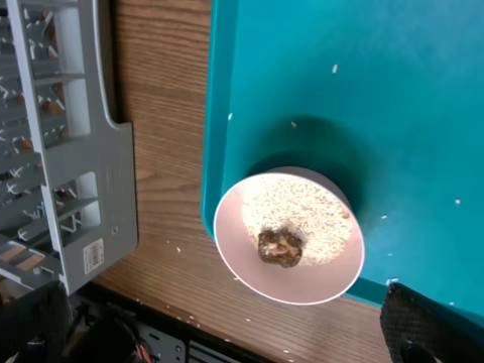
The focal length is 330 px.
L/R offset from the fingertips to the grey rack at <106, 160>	Left: 11.7 centimeters
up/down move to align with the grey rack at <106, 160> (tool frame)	Down: 4.5 centimeters
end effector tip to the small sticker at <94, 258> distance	28.5 centimeters
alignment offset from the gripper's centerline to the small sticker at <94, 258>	Left: 13.7 centimeters, down: 14.5 centimeters
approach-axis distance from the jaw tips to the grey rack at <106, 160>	22.7 centimeters
